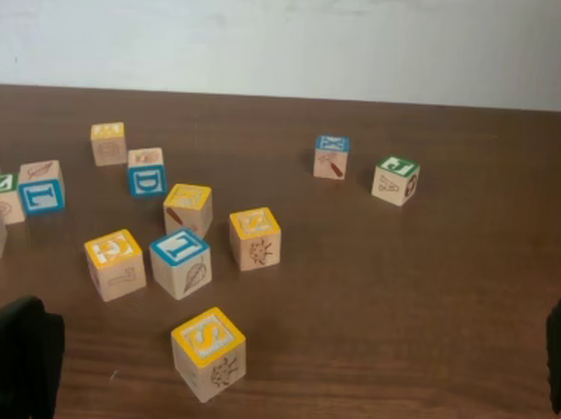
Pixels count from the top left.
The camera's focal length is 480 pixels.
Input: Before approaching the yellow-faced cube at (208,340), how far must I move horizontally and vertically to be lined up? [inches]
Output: Slide 1.6 inches left and 5.0 inches down.
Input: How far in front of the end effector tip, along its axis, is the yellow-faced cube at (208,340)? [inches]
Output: 4.7 inches.
